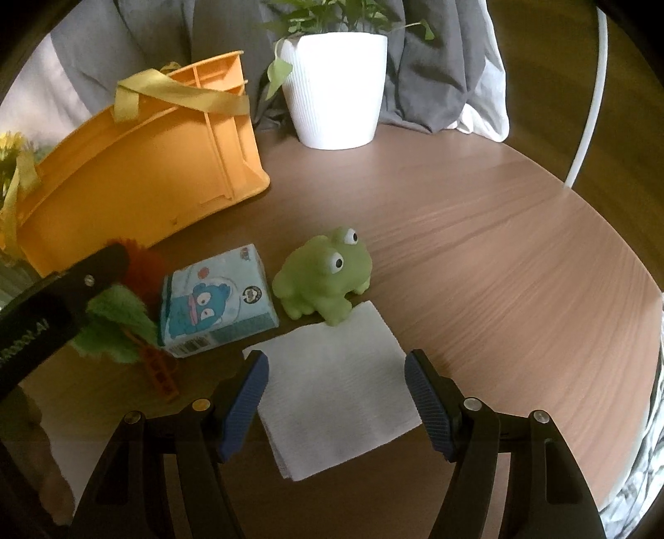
<question>Find the distance between the point at (286, 159) and the point at (169, 467). Measure in cm.</question>
<answer>32.2 cm</answer>
<question>Find the distance between the point at (187, 360) and the point at (426, 404). Measure in cm.</question>
<answer>13.7 cm</answer>
<question>Find the distance between the point at (451, 341) and the point at (332, 353). Measure in cm.</question>
<answer>7.1 cm</answer>
<question>Need depth of the point at (332, 353) from the camera. Measure in cm.</question>
<answer>13.6 cm</answer>
<question>Is the distance from the camera to the point at (286, 159) greater than the distance to the point at (311, 494)?</question>
<answer>yes</answer>
<question>At what distance from the camera does the point at (187, 360) appear (cm)?</question>
<answer>13.5 cm</answer>
<question>what depth is the point at (426, 404) at
Measure in cm.</question>
<answer>8.3 cm</answer>
